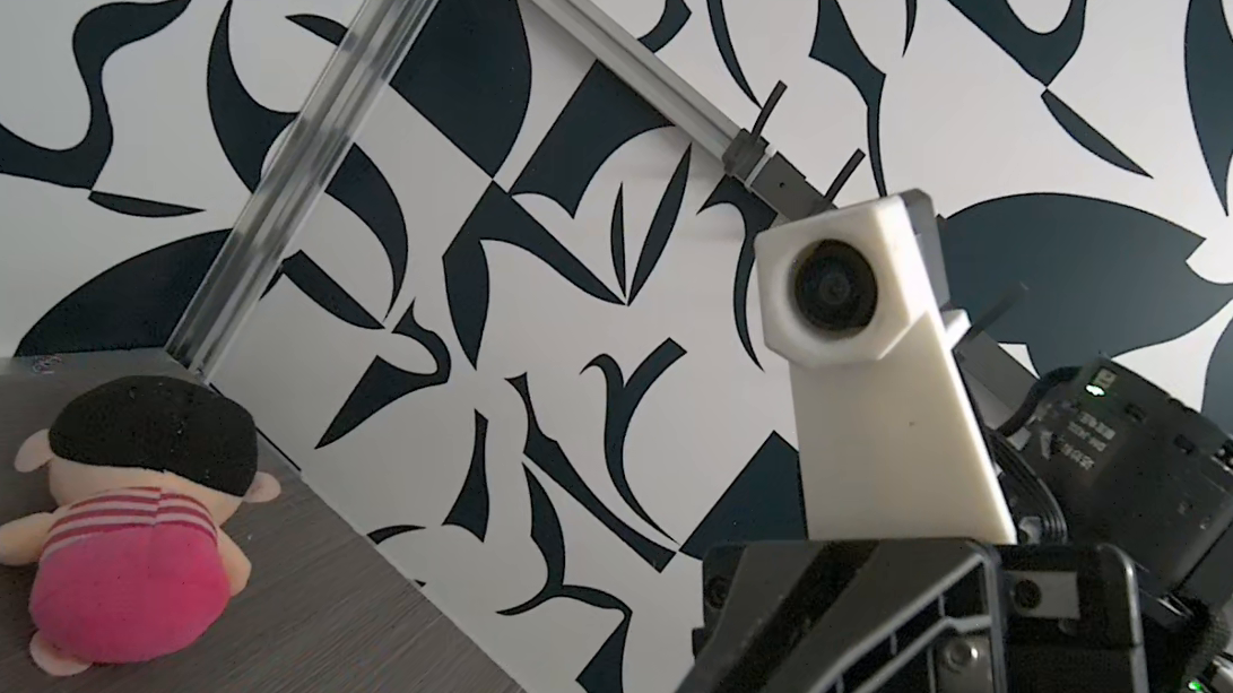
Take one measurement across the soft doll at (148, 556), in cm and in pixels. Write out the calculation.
Real size ≈ 17.0 cm
Opposite edges: (82, 394), (186, 646)
Apparent size = sqrt((186 - 82)^2 + (646 - 394)^2) = 273 px
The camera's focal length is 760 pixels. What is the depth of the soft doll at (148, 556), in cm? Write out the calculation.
Distance from the camera = focal length * real size / apparent size = 760 * 17.0 / 273 = 47.3 cm
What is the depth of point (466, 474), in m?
0.72
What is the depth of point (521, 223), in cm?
68.1
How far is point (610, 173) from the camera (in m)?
0.66
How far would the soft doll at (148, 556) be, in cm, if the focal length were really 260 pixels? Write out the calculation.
Distance from the camera = focal length * real size / apparent size = 260 * 17.0 / 273 = 16.2 cm
